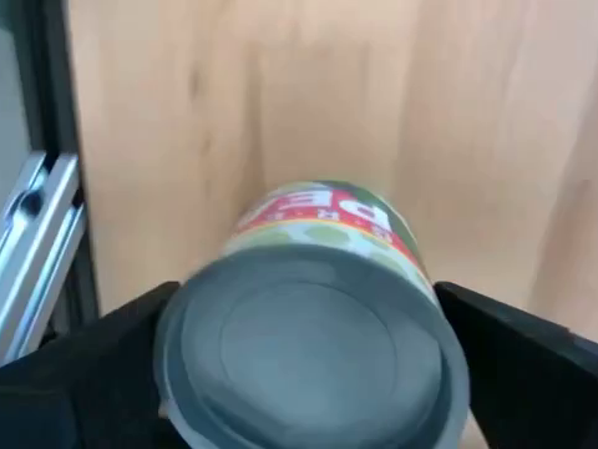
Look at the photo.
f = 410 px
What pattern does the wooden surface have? A light, natural wood grain
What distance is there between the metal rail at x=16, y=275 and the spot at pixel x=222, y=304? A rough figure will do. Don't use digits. eight centimetres
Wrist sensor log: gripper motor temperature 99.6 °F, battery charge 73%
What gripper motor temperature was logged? 99.6 °F
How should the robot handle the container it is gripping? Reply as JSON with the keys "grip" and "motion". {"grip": "firm and even on both sides, without crushing it", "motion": "lift slowly and keep it steady"}
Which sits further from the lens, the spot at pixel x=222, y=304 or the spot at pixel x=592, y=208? the spot at pixel x=592, y=208
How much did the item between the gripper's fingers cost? I can't tell its price from the photo.
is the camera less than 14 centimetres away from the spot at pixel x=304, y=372 yep
